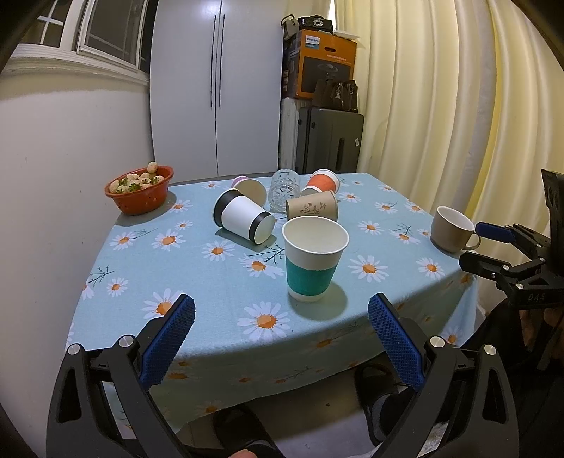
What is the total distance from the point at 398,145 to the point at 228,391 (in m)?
1.347

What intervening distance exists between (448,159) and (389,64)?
70.5cm

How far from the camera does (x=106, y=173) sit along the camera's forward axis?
72.9 cm

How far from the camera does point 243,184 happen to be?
1.375 feet

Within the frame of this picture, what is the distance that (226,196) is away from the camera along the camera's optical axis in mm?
362

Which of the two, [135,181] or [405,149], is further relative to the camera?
[405,149]

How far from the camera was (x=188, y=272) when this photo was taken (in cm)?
30.1

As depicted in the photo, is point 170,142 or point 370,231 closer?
point 370,231

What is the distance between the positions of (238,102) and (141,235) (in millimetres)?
1433

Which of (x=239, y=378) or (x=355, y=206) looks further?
(x=355, y=206)

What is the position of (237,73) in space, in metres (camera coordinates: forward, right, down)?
(1.253, -0.335, -1.198)

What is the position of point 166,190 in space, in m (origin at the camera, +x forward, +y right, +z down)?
(0.466, -0.280, -0.110)

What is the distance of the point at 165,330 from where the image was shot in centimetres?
7.6

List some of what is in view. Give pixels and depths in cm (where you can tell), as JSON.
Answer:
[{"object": "table", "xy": [197, 267], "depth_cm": 31.1}, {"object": "pink-based cup", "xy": [250, 188], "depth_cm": 42.8}, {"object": "clear glass", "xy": [283, 188]}, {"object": "teal-banded paper cup", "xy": [313, 258], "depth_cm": 21.9}, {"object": "beige mug", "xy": [452, 229], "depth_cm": 33.4}, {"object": "orange cup", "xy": [321, 181], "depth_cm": 47.4}]

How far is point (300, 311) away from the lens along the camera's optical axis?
0.259 meters

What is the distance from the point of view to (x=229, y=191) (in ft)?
1.213

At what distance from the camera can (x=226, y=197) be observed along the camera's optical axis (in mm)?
361

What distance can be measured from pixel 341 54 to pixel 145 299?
5.660 ft
